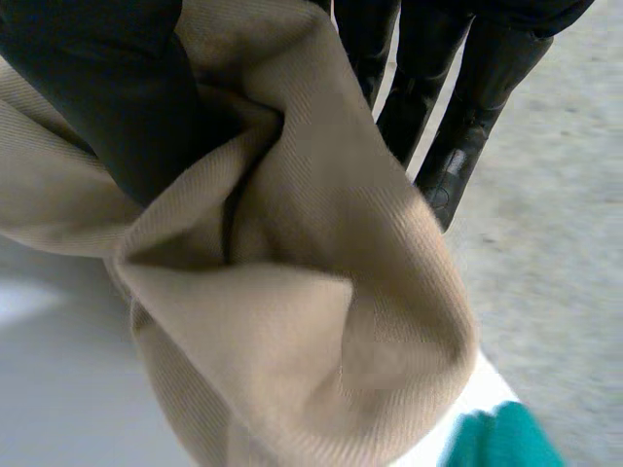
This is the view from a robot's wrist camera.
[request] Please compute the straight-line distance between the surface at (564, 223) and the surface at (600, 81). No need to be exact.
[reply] around 175mm
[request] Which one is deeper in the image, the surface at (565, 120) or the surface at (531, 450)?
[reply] the surface at (565, 120)
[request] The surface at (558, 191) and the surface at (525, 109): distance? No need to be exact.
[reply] around 113mm
